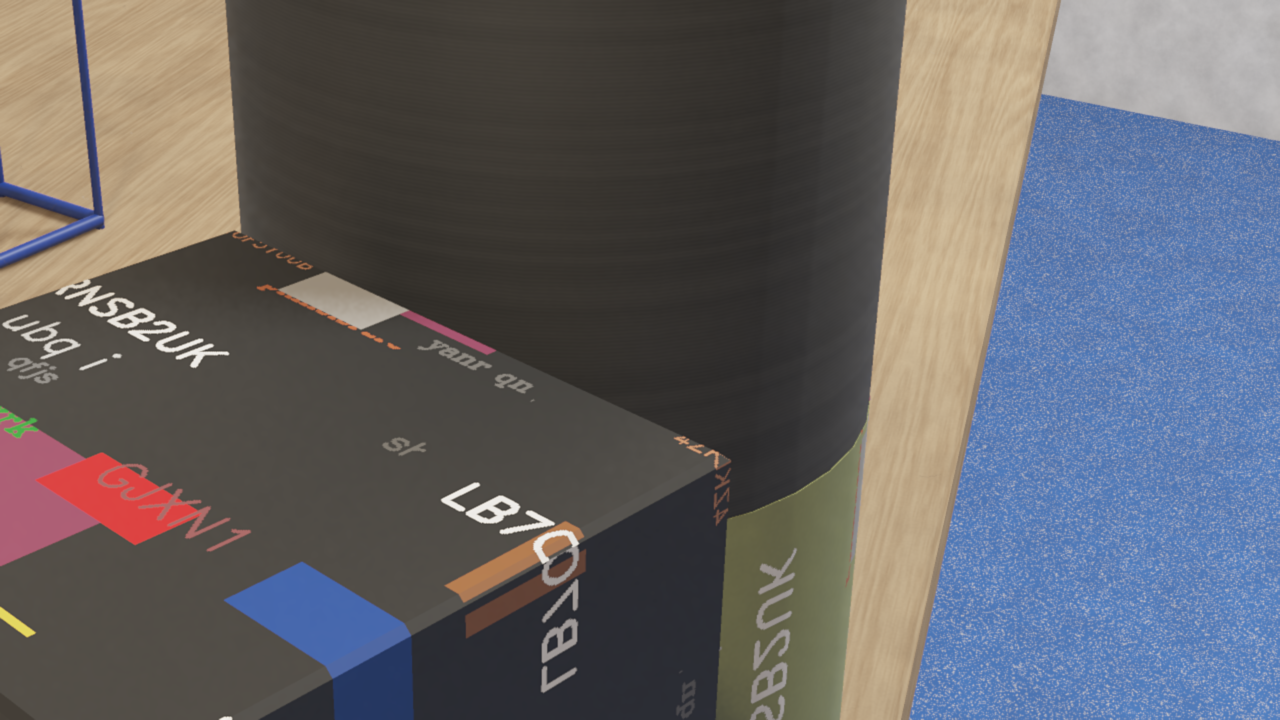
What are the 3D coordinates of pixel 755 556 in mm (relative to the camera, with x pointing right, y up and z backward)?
(15, -25, -252)

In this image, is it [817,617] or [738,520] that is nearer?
[738,520]

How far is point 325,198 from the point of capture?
0.231 meters

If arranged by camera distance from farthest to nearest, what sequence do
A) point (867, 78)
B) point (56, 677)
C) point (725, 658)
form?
point (725, 658)
point (867, 78)
point (56, 677)

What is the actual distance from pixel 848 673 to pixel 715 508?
0.308 metres

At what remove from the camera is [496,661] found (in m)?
0.164

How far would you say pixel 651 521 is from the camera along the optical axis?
175 millimetres

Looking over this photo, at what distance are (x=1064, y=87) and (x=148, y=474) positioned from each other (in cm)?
333.7

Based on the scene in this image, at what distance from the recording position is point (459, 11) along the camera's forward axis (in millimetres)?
212

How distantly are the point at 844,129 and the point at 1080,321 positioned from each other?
2412mm

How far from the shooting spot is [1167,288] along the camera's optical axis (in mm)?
2684

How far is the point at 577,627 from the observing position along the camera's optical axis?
0.172 metres

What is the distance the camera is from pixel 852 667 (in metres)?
0.482

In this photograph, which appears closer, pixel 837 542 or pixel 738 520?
pixel 738 520

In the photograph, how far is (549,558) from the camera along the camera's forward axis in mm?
165

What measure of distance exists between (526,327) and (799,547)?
0.178ft

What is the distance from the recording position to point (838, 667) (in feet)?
0.934

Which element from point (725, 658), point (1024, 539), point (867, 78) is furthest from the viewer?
point (1024, 539)

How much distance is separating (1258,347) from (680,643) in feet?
8.116

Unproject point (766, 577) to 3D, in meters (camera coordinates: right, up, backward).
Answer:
(0.017, -0.029, -0.255)

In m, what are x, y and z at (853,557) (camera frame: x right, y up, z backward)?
(0.031, -0.028, -0.280)

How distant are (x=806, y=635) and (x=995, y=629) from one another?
5.629 ft

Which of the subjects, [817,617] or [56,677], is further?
[817,617]
